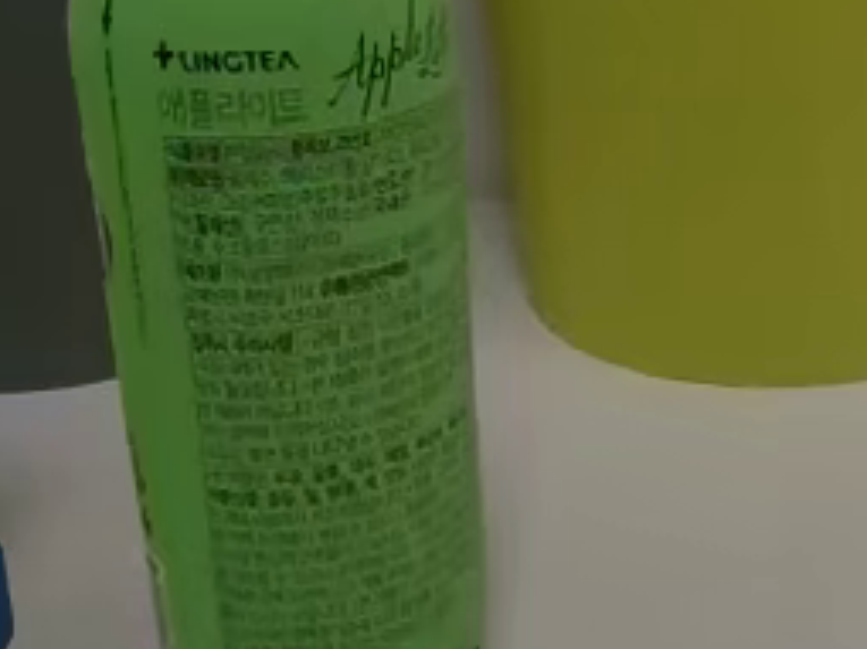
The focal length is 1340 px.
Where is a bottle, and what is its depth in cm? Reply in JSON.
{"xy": [266, 79], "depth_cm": 19.5}
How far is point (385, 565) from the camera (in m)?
0.226
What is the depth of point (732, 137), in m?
0.371
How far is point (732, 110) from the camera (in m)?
0.368
